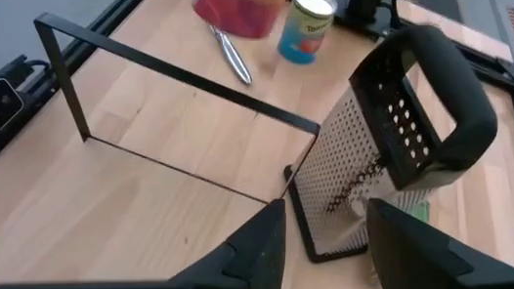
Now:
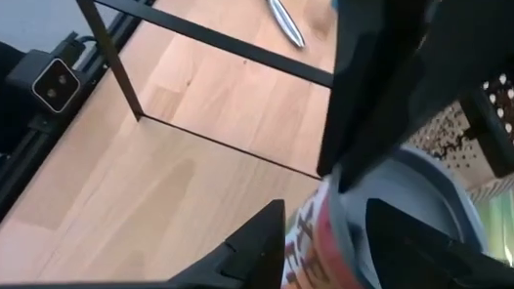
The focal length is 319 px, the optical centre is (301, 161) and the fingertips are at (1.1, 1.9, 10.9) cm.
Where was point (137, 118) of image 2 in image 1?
[83, 139]
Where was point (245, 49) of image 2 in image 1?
[197, 81]
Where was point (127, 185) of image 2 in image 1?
[67, 201]
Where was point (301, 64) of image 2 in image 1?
[248, 97]
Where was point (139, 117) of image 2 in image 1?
[85, 138]
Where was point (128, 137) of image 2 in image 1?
[73, 156]
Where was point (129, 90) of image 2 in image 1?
[78, 111]
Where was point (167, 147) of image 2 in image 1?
[113, 167]
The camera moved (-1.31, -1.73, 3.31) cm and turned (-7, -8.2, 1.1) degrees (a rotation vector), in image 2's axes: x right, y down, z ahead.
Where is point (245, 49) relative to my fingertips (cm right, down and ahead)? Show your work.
Same point in image 1: (197, 81)
Lens distortion: small, but the parallax is too slight for a reliable depth
Depth ≈ 18.3 cm
Right of the camera = (x − centre x) × depth ÷ focal length = (245 − 301) × 18.3 ÷ 319 = -3.2 cm
Down from the camera = (y − centre y) × depth ÷ focal length = (49 − 161) × 18.3 ÷ 319 = -6.4 cm
From the fingertips = (right, down, depth) − fingertips = (-3.2, -6.4, 18.3) − (1.1, 1.9, 10.9) = (-4.3, -8.3, 7.4) cm
Between the fingers? no
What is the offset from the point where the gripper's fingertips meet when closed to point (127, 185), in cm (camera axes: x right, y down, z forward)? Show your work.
Same point in image 1: (67, 201)
Lens distortion: small
Corrected for the turn = (67, 201) rotated by (7, 8.2, -1.1) degrees = (133, 164)
Shift in y = 164 − 185 = -21 px
Pixels from centre = 164 − 161 = 3 px
Depth = (focal length × move down − pixels from centre × move ahead) ÷ shift = (319 × (-1.73) − 3 × 3.31) ÷ (-21) = (-551.87 − 9.93) ÷ (-21) = -561.8 ÷ (-21) = 26.8 cm
Right of the camera = (x − centre x) × depth ÷ focal length = (127 − 301) × 26.8 ÷ 319 = -14.6 cm
Down from the camera = (y − centre y) × depth ÷ focal length = (185 − 161) × 26.8 ÷ 319 = 2.0 cm
From the fingertips = (right, down, depth) − fingertips = (-14.6, 2.0, 26.8) − (1.1, 1.9, 10.9) = (-15.7, 0.1, 15.9) cm
Between the fingers? no
